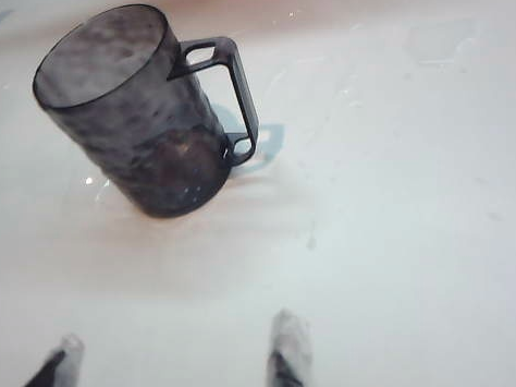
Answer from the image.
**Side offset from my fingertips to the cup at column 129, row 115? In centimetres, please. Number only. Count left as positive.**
3.6

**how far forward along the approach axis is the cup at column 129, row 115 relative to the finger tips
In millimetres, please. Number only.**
150

